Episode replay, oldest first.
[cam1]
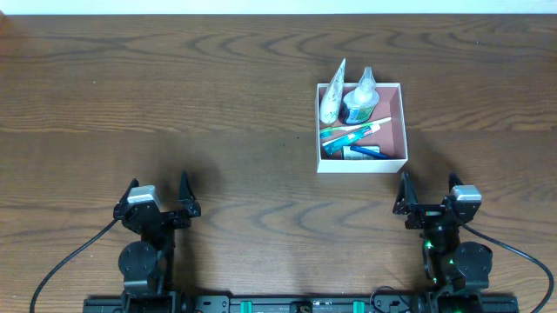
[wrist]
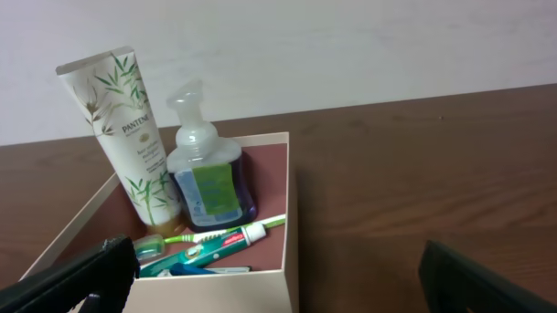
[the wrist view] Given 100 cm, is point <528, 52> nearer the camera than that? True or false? True
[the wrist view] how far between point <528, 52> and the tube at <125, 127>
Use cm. 67.1 cm
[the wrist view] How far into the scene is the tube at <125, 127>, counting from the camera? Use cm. 27.7 cm
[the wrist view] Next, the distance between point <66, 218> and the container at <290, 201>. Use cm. 34.4 cm
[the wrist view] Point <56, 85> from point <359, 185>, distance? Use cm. 63.5 cm
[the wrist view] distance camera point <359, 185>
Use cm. 38.6 cm
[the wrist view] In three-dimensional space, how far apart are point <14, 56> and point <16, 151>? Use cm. 20.8 cm
